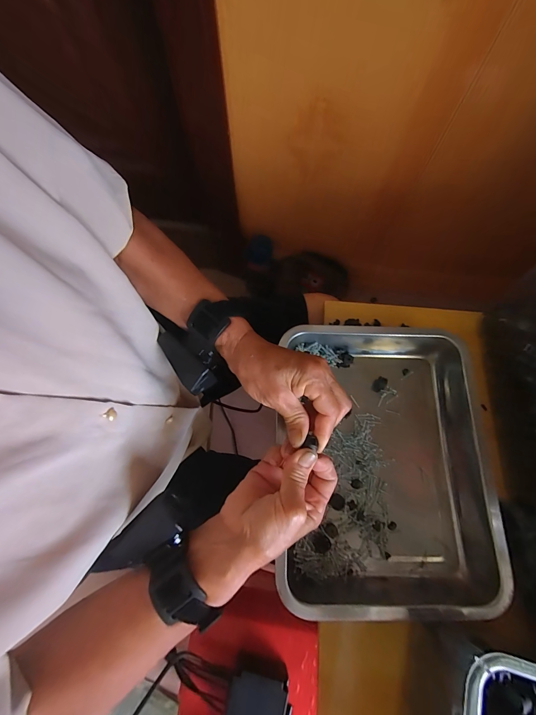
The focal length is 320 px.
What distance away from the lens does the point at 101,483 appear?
0.263 metres

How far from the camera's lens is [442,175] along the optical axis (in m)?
0.679

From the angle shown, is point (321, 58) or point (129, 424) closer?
point (129, 424)

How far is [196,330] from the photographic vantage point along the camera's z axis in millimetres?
302

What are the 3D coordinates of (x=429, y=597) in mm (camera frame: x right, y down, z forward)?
(169, 250, 329)

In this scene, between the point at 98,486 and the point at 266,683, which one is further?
the point at 266,683

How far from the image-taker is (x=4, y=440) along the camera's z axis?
193 millimetres

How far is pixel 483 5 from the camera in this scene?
15.62 inches

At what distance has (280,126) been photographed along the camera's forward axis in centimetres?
58.5

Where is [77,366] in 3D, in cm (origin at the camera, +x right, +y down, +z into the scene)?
(-13.2, 0.6, 22.1)

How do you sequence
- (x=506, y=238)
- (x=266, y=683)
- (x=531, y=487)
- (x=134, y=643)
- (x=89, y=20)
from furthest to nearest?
(x=506, y=238)
(x=89, y=20)
(x=266, y=683)
(x=531, y=487)
(x=134, y=643)

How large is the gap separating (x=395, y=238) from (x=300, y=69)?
49.1cm

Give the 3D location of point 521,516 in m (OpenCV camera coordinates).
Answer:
(0.295, 0.184, 0.364)

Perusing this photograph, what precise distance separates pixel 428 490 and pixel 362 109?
1.989ft

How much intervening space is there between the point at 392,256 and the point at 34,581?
0.974 m

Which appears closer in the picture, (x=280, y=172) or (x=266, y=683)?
(x=266, y=683)

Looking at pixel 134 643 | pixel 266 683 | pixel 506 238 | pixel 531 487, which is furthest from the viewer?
pixel 506 238

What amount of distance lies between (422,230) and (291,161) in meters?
0.412

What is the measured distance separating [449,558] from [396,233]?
757 millimetres

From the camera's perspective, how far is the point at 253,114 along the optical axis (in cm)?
57.2

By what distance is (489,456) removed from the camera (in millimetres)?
403

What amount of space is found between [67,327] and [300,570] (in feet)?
1.105

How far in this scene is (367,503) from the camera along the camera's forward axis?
1.252ft
